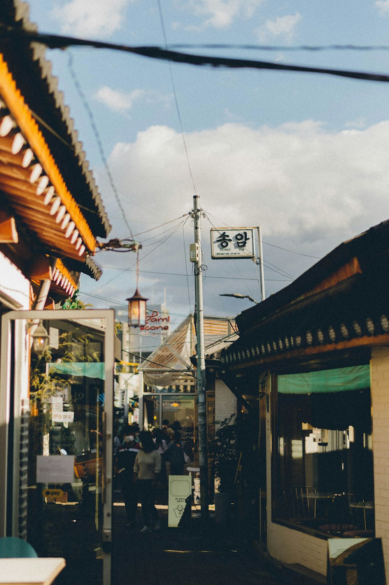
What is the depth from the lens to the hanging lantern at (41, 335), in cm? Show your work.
Edge pixels: (41, 319), (40, 354)
Real span parallel to the image plane ≈ 36.8 cm
Span in the image = sqrt((41 - 40)^2 + (354 - 319)^2) = 35 px
Focal length ≈ 590 px
Depth = focal length * real span / span in the image = 590 * 36.8 / 35 = 620.3 cm
